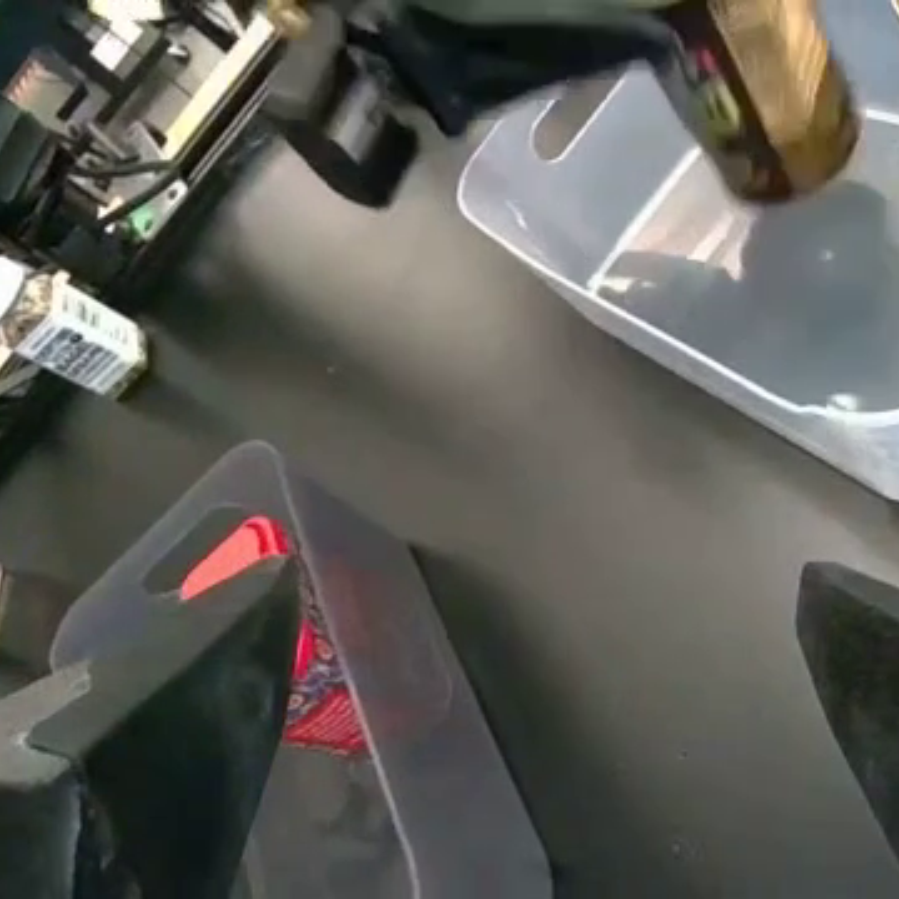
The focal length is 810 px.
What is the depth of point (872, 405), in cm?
26.3
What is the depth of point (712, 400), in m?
0.30
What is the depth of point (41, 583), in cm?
54.6
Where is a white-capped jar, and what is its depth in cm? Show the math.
Pixel: (58, 325)
Edges: (38, 364), (76, 288)
Size in the image = sqrt((76 - 38)^2 + (364 - 288)^2) = 85 px
Physical size ≈ 5.7 cm
Distance from the camera = focal length * physical size / size in the image = 810 * 5.7 / 85 = 54.3 cm
